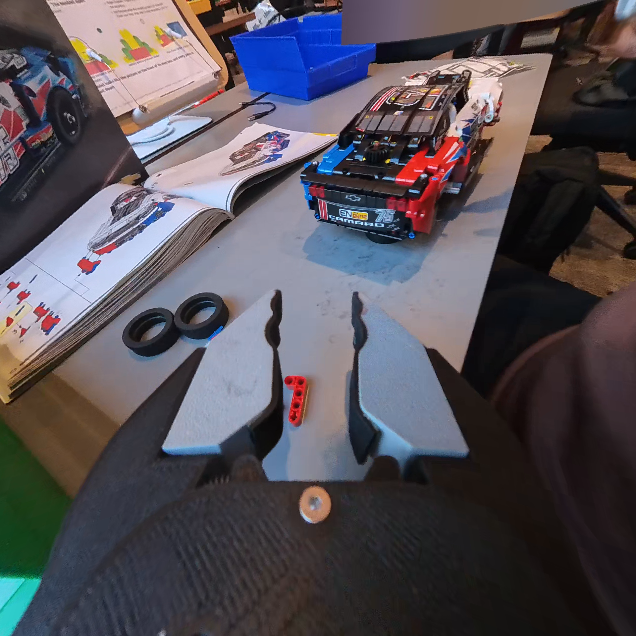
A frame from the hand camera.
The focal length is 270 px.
Where along the depth axis is the open instruction book seen at column 120, row 234, counting from the camera? -> 29.9 cm
camera to the grey table seen at column 268, row 247 distance pls -> 28.9 cm
What is the Euclidean distance between point column 596, row 56 and the open instruction book seen at column 120, row 234? -> 225.7 cm
Identify the one closer to the camera: the red L-shaped beam seen at column 296, row 399 or point column 364, row 265. -> The red L-shaped beam seen at column 296, row 399
Depth to the green bin seen at column 20, row 482, please. -> 14.1 cm
